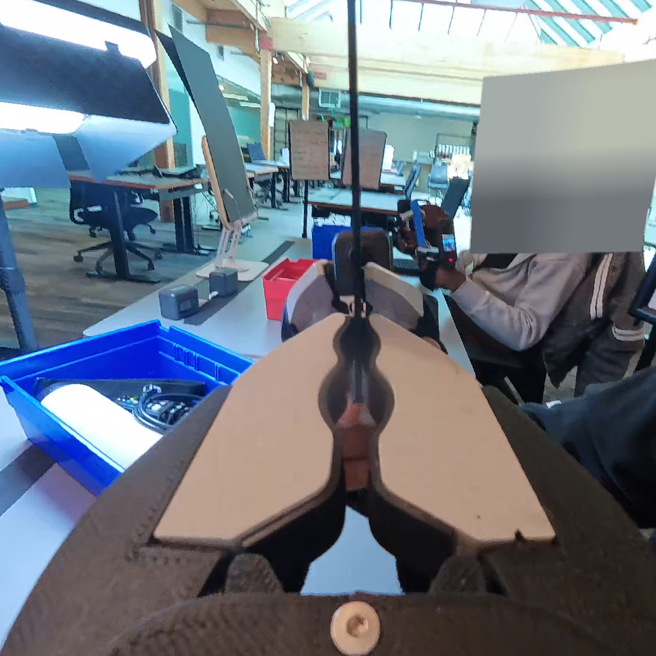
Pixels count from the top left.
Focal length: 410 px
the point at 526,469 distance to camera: 0.072 meters
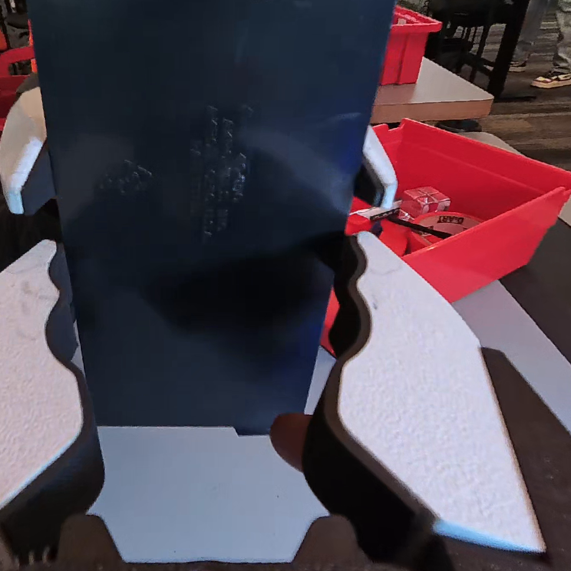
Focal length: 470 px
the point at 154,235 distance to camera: 0.116 meters
